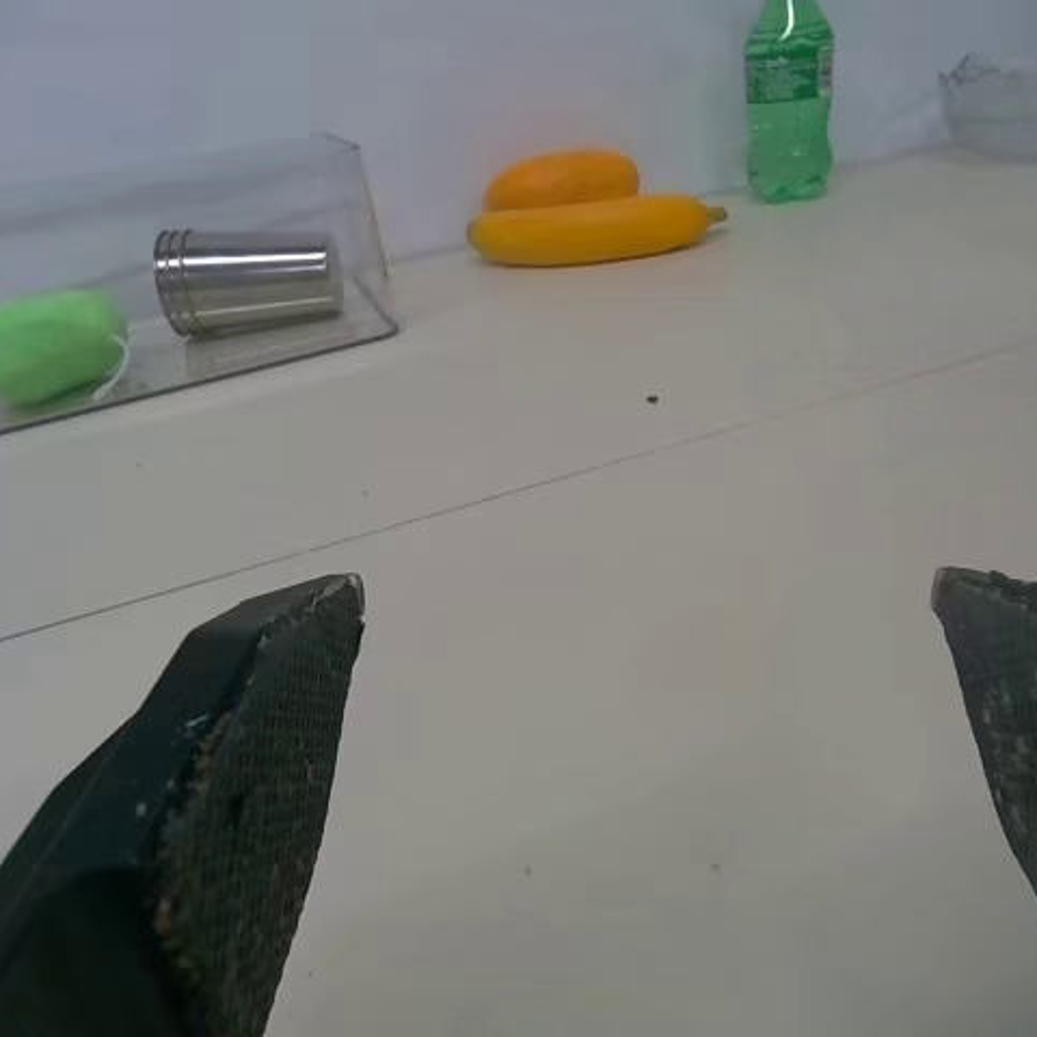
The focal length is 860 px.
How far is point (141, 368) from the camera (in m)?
0.451
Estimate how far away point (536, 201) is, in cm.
58.8
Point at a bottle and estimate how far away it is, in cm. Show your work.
Position in the image: (789, 52)
Endpoints: (748, 101), (830, 101)
Apparent span = 830 − 748 = 82 px
Actual span ≈ 5.7 cm
Distance = focal length × actual span / apparent span = 860 × 5.7 / 82 = 59.8 cm
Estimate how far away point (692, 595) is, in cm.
22.2
